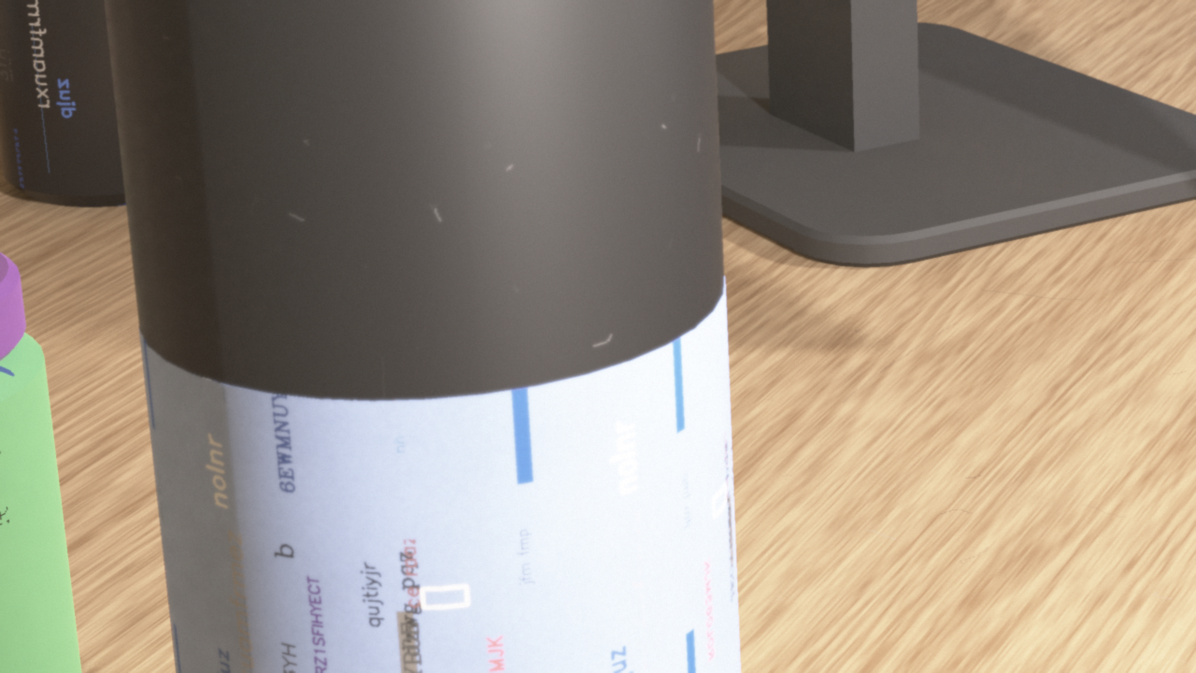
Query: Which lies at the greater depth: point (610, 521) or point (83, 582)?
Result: point (83, 582)
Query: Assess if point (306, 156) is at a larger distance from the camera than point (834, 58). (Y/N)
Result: N
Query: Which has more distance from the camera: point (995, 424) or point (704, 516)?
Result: point (995, 424)
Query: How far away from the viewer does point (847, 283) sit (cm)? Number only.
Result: 94
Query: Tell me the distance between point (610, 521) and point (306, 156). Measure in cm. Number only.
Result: 7
